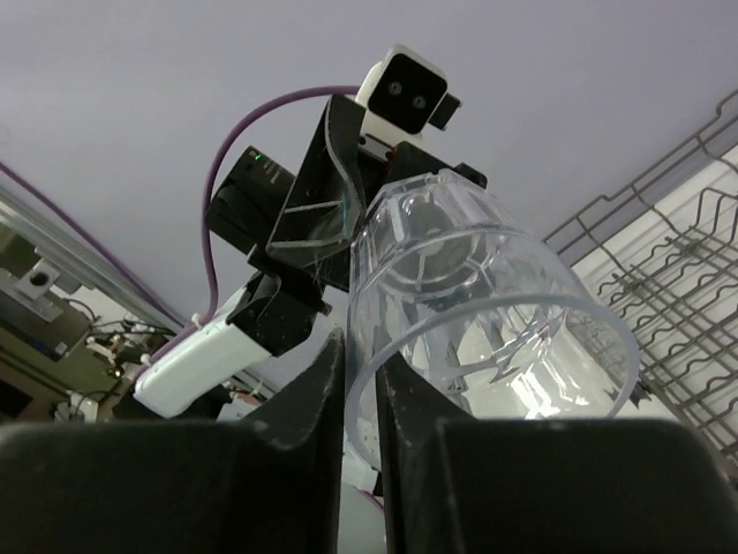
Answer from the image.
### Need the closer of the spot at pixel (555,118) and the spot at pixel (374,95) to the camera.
The spot at pixel (374,95), by the look of it.

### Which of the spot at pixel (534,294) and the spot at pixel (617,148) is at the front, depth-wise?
The nearer one is the spot at pixel (534,294).

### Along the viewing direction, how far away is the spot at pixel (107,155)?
The camera is 64.1 cm from the spot at pixel (107,155).

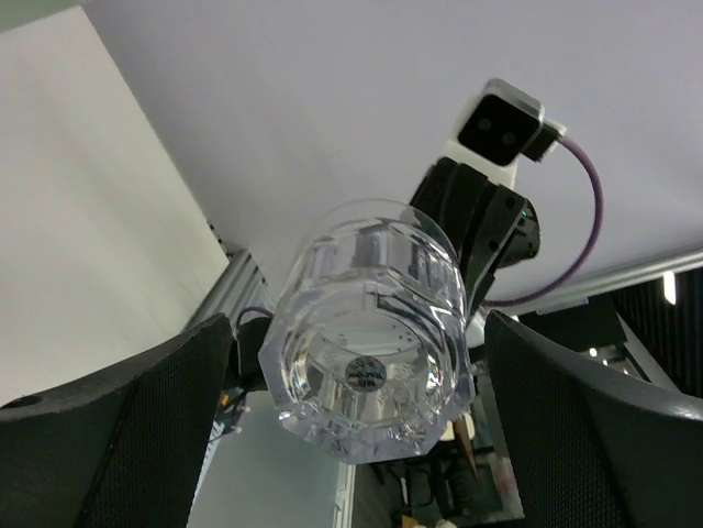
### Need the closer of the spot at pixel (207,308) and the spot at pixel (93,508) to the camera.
The spot at pixel (93,508), by the look of it.

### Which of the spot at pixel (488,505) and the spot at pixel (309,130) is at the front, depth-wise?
The nearer one is the spot at pixel (309,130).

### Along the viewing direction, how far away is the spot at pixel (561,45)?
The camera is 64.1 cm from the spot at pixel (561,45).

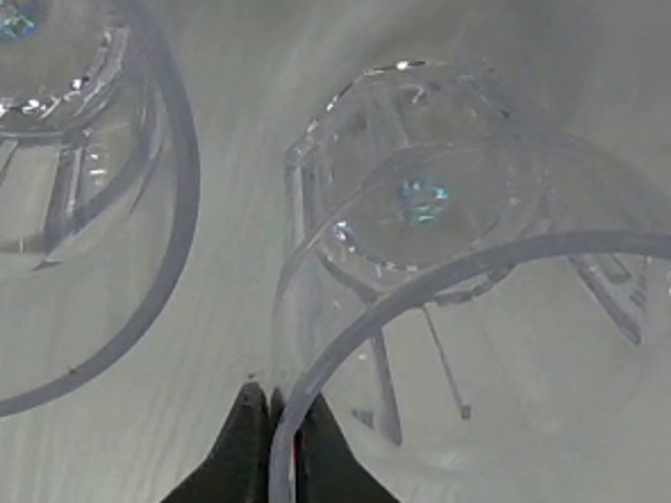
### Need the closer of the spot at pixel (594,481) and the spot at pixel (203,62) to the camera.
The spot at pixel (203,62), by the look of it.

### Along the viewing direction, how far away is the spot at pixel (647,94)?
The camera is 21.7 cm from the spot at pixel (647,94).

